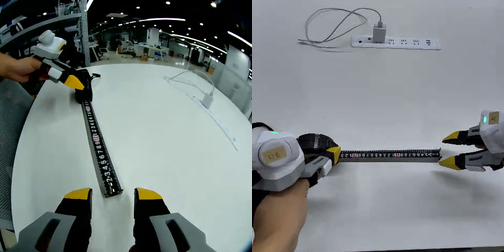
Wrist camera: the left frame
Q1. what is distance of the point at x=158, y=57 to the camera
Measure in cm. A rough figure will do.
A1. 380

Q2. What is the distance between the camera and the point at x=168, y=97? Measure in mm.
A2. 322

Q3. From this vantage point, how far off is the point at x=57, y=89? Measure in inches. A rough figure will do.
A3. 14

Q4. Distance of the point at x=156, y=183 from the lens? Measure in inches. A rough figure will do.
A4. 6

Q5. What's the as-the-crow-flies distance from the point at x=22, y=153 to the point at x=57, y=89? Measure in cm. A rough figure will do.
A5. 30

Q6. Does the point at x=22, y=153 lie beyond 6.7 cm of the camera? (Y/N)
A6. Y

